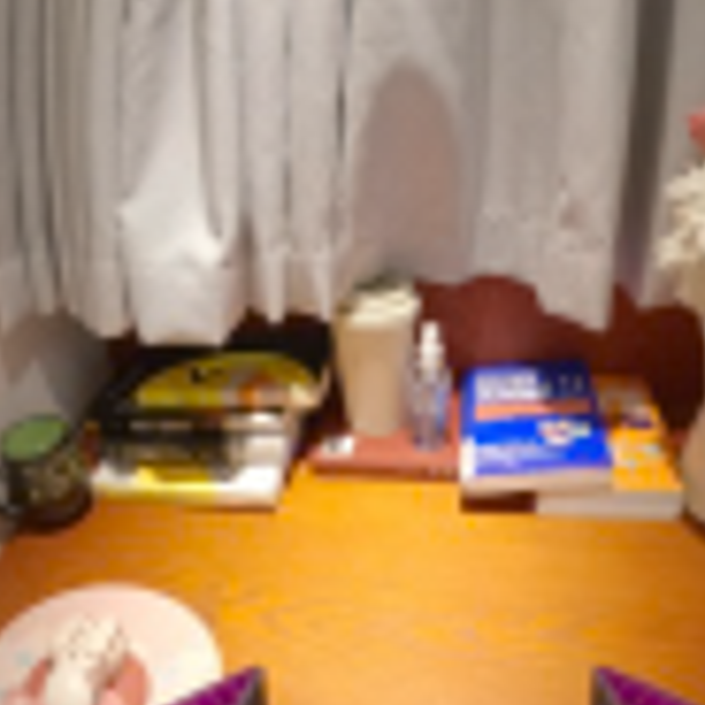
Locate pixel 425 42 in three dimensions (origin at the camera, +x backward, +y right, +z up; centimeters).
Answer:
(-52.3, 5.6, 26.4)

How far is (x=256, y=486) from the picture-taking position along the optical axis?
2.163 feet

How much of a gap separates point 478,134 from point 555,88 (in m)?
0.090

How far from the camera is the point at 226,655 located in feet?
1.647

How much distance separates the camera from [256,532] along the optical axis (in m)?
0.635

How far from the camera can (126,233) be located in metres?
0.560

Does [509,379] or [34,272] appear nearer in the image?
[34,272]

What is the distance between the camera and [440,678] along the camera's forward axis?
46.8 centimetres

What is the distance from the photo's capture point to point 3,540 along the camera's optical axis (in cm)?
63.6

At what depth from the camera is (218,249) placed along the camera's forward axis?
1.796 feet

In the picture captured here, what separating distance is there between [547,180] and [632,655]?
44.5 cm

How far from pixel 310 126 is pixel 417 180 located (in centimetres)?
12.6

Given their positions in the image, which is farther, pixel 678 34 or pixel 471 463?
pixel 471 463

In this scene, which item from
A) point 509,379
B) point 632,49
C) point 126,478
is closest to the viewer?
point 632,49

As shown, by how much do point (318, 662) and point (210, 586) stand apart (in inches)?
5.30

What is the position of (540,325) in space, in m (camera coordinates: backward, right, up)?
(-0.766, 0.218, 0.034)

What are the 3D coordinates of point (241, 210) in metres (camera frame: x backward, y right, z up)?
(-0.550, -0.094, 0.120)

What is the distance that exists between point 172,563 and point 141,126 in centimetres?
39.9

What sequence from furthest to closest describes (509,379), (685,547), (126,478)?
(509,379), (126,478), (685,547)

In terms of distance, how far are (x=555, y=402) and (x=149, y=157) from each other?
1.573ft

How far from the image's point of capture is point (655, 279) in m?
0.607

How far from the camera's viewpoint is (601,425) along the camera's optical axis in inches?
25.42

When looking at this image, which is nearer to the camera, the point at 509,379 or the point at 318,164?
the point at 318,164
